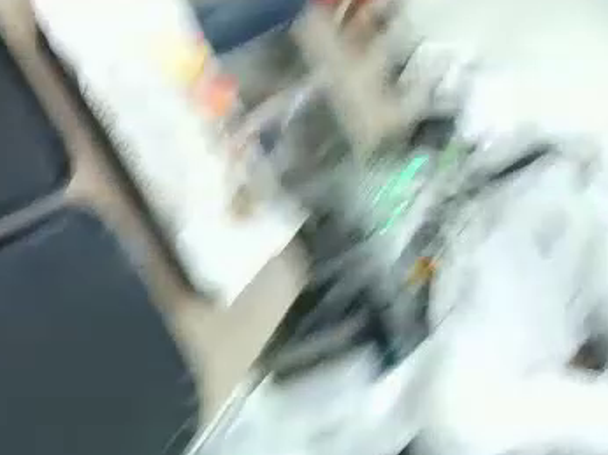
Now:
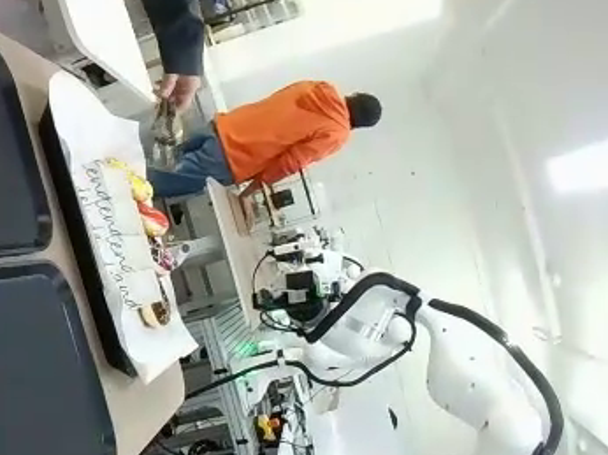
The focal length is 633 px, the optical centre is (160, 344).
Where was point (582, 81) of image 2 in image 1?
out of view
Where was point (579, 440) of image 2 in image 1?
out of view
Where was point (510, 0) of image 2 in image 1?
out of view
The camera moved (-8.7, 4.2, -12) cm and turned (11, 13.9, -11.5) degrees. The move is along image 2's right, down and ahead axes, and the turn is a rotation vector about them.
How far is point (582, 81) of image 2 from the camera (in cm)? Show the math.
Match in image 1: out of view, so can't triangulate
Depth ≈ 281.8 cm
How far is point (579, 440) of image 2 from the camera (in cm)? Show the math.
Match in image 1: out of view, so can't triangulate
Depth ≈ 381.0 cm
